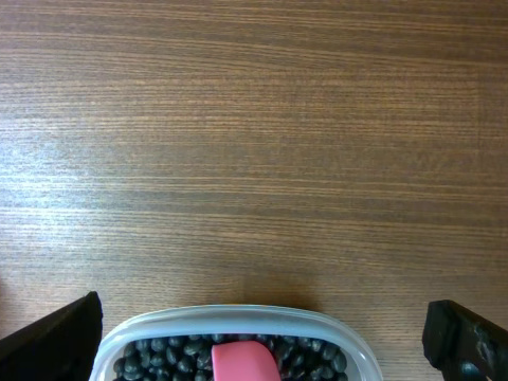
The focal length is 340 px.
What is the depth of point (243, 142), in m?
0.25
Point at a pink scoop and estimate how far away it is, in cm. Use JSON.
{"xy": [245, 363], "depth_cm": 18.6}
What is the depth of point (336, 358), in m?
0.21
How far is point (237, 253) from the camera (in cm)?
24.9
